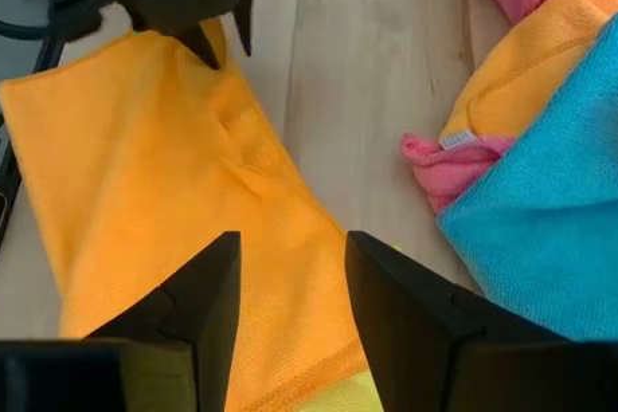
Query: Sideways direction to move the gripper away from the orange microfiber towel @ x=159, y=169?
Result: right
Query: Given that the orange microfiber towel @ x=159, y=169 won't move, must the yellow cloth @ x=535, y=57 go left or right to reach it?
Result: left
Query: in the picture, is the yellow cloth @ x=535, y=57 down or up relative to the orange microfiber towel @ x=159, y=169?
Result: up
